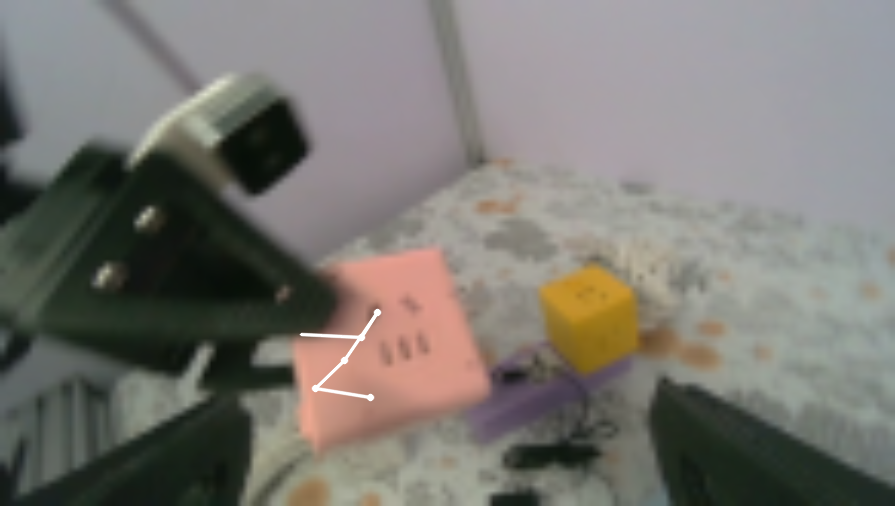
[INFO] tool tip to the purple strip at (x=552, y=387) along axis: 226 millimetres
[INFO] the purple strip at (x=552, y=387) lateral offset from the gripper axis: Right 78 millimetres
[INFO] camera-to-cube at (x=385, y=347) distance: 146 millimetres
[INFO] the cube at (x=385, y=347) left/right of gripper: Left
